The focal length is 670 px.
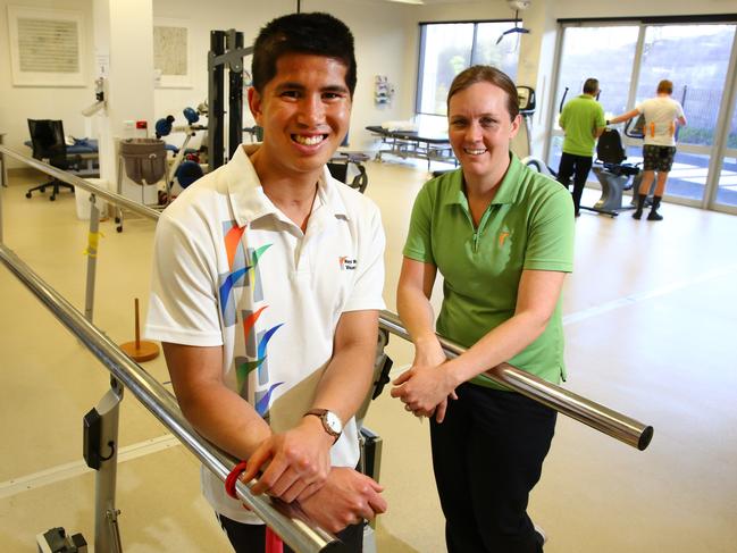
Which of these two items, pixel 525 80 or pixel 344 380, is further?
pixel 525 80

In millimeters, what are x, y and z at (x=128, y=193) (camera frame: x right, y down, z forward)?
(-2422, -838, 6809)

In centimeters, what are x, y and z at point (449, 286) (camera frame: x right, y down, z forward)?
(21, 3, 175)

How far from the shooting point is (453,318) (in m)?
1.72

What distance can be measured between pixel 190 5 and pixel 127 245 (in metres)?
5.96

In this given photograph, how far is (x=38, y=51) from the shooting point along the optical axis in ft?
29.4

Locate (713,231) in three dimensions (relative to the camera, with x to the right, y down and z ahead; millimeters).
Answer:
(4042, -532, 7887)

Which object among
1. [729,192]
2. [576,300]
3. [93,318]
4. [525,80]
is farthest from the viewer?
[525,80]

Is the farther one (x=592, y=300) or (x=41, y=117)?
(x=41, y=117)

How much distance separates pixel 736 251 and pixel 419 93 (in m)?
7.94

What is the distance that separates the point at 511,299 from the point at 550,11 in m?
10.3

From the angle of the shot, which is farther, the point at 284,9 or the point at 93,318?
the point at 284,9

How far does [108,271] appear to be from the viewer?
5.16 metres

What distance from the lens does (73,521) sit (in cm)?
236

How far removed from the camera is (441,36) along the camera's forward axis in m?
13.1

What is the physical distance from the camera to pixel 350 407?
1.16 m

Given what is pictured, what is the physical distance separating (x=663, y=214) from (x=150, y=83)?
21.3ft

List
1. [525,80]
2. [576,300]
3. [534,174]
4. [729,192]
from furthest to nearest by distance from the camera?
1. [525,80]
2. [729,192]
3. [576,300]
4. [534,174]

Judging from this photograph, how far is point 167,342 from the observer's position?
1045mm

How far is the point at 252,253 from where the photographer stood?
110 centimetres

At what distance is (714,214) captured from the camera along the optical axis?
29.7 ft

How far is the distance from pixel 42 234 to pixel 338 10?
7940mm

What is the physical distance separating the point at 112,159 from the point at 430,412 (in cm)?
606
